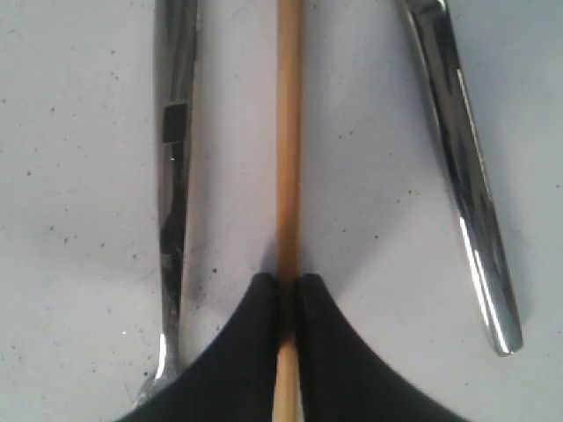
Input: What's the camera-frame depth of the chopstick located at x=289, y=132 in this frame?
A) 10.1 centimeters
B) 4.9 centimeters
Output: A
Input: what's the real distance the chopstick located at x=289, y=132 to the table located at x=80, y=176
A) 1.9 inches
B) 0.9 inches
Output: A
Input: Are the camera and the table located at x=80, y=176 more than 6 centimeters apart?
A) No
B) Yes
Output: B
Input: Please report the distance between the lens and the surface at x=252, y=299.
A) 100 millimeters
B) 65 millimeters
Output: A
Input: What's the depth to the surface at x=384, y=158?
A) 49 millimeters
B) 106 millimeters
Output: B
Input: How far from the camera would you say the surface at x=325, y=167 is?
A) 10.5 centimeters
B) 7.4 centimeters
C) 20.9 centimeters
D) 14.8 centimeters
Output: A
